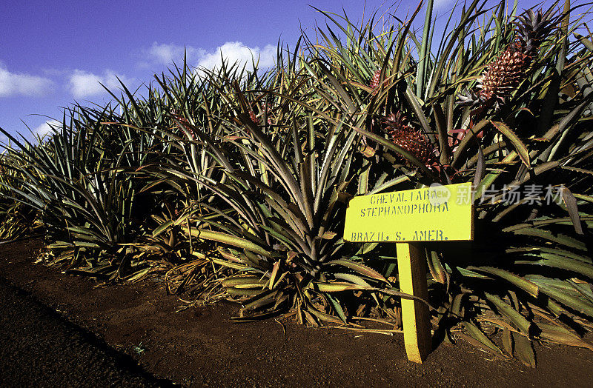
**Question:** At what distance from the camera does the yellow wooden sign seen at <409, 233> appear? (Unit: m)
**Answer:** ~1.29 m

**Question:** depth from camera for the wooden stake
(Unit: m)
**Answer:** ~1.34 m

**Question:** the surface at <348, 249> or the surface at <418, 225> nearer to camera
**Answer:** the surface at <418, 225>

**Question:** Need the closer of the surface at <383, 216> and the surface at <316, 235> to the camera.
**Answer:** the surface at <383, 216>

